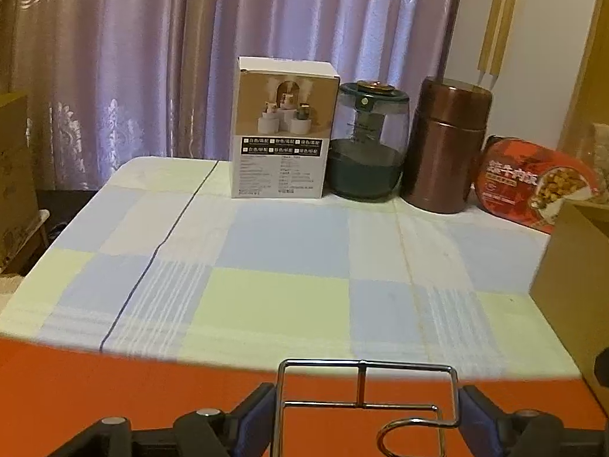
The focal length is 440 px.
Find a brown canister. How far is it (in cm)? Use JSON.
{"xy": [451, 118], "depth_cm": 57.9}
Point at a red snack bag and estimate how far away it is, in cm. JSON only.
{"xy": [526, 182], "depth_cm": 65.0}
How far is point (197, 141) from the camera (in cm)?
136.8
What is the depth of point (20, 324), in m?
0.319
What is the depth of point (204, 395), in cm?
31.7
